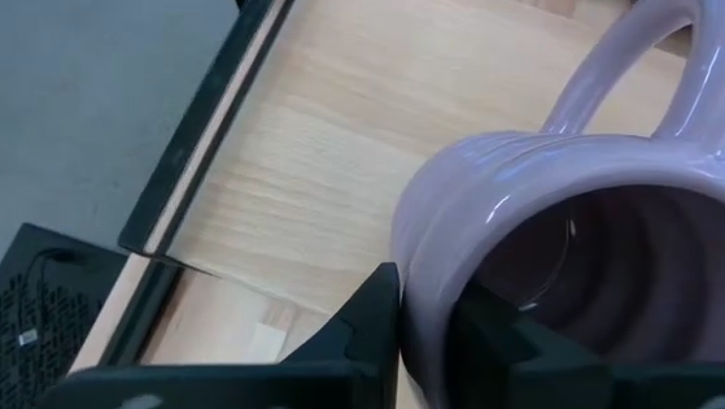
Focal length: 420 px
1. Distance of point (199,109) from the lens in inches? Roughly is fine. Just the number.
7
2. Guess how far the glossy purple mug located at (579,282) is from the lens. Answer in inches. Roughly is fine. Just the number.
6
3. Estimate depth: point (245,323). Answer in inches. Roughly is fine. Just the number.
13
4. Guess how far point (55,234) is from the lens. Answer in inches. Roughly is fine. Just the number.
24
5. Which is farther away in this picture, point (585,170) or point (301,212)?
point (301,212)
